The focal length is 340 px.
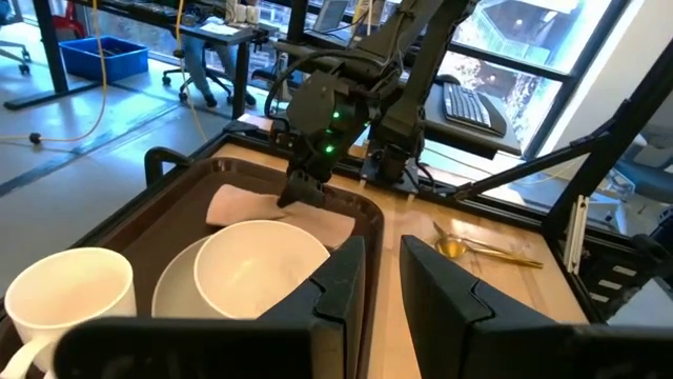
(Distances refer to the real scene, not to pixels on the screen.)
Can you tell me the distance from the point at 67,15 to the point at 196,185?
3534 millimetres

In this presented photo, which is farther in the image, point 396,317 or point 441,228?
point 441,228

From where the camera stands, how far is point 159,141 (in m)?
2.210

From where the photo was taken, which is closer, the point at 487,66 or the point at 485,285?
the point at 485,285

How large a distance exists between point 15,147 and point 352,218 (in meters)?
2.174

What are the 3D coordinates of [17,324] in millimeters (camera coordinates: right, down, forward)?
(-243, 99, 255)

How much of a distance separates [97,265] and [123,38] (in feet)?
11.996

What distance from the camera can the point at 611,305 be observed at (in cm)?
72.0

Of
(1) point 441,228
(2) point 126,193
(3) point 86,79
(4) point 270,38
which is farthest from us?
(3) point 86,79

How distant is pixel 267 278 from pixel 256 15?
221.5 cm

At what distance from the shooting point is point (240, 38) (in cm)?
181.4

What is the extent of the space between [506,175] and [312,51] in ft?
2.144

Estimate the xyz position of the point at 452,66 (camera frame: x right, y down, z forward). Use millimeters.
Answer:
(1119, -1247, 3355)

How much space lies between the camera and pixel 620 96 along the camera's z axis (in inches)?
109.22

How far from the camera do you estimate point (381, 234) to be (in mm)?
571

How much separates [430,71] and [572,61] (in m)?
3.321

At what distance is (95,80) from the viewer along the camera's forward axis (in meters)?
2.671

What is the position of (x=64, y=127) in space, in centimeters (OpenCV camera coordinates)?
(-170.0, -40.1, 207.9)

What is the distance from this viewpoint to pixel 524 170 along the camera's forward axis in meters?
0.659

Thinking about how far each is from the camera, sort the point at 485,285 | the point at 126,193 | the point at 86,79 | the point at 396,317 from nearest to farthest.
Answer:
the point at 485,285, the point at 396,317, the point at 126,193, the point at 86,79

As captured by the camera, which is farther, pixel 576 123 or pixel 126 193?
pixel 576 123

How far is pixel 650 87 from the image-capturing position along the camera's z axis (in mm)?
543

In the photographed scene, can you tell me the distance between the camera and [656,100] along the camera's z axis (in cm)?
54.6
